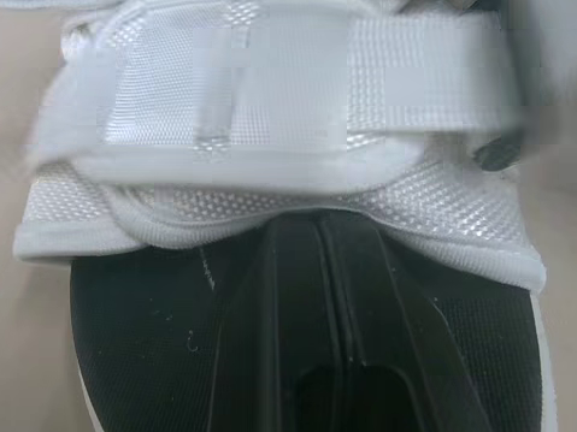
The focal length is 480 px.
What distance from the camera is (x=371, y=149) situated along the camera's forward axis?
83 mm

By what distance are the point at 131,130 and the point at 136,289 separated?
1.29 inches

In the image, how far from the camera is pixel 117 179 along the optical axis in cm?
9.3

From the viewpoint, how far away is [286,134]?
0.274ft

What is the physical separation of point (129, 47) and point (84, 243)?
45 mm

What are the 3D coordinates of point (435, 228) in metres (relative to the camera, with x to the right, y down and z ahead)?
(0.027, 0.002, 0.087)

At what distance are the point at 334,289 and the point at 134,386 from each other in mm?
51

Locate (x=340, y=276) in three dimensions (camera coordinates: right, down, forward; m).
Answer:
(0.007, 0.008, 0.065)

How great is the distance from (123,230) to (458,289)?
0.068 metres

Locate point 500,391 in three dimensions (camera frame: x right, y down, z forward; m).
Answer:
(0.038, 0.032, 0.087)

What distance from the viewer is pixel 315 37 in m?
0.095

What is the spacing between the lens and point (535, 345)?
91 mm

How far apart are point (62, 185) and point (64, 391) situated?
1.70 inches

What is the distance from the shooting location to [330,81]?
8.8cm

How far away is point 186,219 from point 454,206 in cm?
5.1

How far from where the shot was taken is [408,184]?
0.281 feet

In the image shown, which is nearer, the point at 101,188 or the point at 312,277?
the point at 312,277

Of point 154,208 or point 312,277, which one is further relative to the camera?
point 154,208

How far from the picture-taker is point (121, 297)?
9.9cm

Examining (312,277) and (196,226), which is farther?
(196,226)

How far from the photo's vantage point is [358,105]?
85mm
